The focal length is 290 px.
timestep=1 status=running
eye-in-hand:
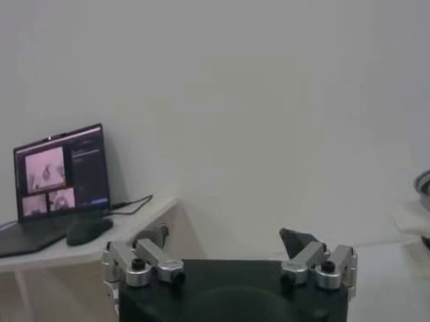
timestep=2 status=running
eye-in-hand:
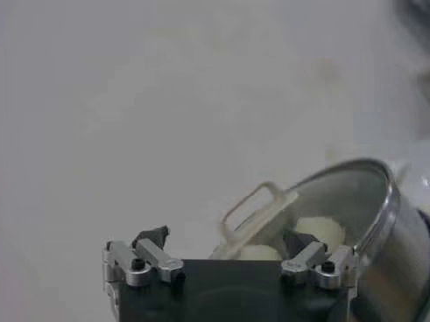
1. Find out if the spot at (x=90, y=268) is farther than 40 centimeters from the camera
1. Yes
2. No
1.
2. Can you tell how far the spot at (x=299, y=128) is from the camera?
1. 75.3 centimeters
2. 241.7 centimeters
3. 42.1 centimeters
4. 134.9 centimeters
1.
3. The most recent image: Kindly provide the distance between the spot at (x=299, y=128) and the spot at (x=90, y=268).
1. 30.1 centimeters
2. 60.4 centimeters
2.
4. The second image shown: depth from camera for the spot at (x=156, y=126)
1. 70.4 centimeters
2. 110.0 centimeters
1.
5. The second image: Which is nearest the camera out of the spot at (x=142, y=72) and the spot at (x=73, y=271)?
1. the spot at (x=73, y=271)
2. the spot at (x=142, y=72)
1.
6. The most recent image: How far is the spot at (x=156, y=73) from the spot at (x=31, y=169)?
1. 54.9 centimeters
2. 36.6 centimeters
2.
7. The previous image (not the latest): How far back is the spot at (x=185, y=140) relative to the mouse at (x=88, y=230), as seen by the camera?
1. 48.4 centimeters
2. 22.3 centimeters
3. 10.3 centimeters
2.
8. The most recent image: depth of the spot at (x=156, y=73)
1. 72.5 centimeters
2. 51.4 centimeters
1.
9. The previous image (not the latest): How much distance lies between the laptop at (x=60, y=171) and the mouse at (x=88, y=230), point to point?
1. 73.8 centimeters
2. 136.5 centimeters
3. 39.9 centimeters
3.
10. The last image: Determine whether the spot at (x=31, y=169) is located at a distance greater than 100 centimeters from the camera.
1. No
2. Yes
1.
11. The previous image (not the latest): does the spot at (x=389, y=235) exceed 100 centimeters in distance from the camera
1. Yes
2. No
2.
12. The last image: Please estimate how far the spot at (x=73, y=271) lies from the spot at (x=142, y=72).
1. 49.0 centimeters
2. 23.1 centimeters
1.
